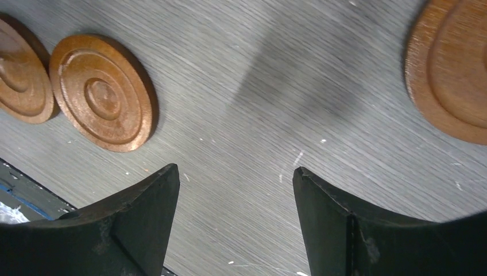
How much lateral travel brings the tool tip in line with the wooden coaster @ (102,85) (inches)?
Left 4.8 in
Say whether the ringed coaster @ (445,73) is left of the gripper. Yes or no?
No
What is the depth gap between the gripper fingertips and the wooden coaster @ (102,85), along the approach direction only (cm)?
~9.9 cm
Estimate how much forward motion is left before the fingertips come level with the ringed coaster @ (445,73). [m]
~0.034 m
